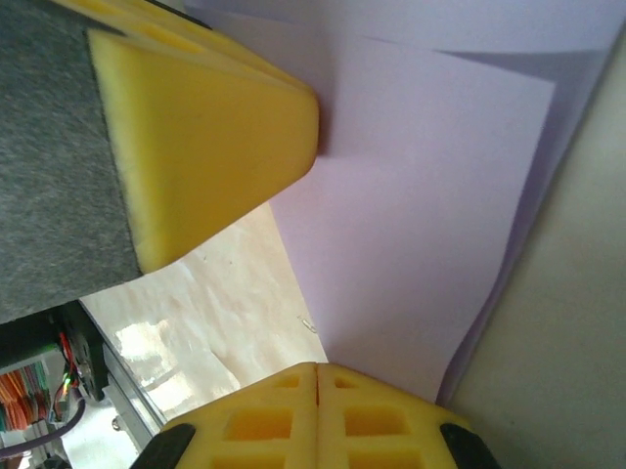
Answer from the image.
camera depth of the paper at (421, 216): 6.9cm
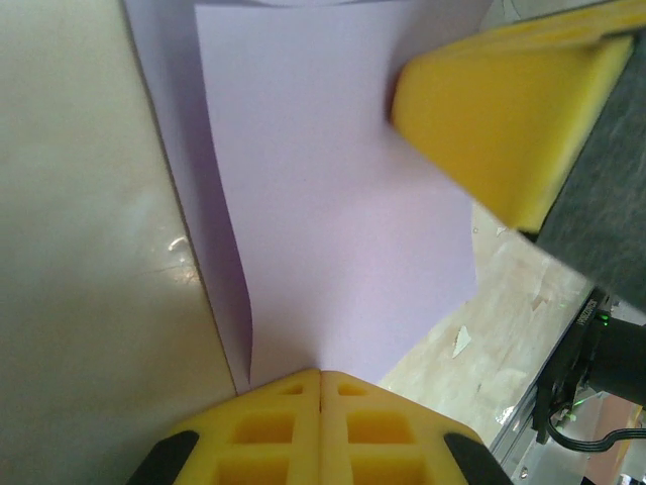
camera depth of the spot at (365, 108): 8.6cm
